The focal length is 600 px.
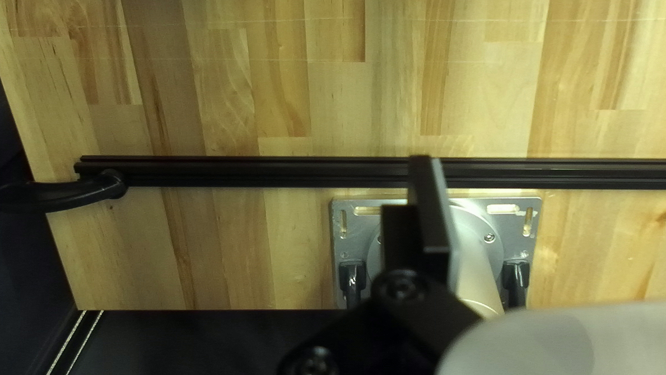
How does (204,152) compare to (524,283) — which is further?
(524,283)

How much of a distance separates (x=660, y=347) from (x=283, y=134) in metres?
0.446

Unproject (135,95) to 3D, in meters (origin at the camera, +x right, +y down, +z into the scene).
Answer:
(-0.161, -0.075, 0.492)

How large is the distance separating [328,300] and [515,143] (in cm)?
24.1

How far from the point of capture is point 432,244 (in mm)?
107

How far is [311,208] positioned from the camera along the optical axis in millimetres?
540

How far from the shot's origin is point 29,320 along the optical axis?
0.757m

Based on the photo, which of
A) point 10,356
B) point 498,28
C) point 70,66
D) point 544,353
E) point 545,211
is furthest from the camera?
point 10,356

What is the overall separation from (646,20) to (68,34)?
44.2 centimetres

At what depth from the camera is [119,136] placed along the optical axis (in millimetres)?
513

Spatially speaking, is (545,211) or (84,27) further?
(545,211)

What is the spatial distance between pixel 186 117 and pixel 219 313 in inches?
19.99

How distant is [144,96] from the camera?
493mm

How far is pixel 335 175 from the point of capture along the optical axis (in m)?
0.508

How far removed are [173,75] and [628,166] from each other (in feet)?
1.270

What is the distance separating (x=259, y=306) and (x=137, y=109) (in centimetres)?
22.9

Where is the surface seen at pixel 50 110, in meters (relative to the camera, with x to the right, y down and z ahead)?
(-0.234, -0.064, 0.503)

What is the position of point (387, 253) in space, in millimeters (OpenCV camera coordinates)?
(11, 13, 119)

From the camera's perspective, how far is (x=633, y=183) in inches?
19.70

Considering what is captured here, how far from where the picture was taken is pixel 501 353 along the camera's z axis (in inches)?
2.80

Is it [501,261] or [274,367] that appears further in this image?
[274,367]

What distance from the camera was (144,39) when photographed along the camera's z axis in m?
0.467

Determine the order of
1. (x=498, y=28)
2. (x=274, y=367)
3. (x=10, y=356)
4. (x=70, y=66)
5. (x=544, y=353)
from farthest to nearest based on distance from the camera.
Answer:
(x=274, y=367) > (x=10, y=356) > (x=70, y=66) > (x=498, y=28) > (x=544, y=353)
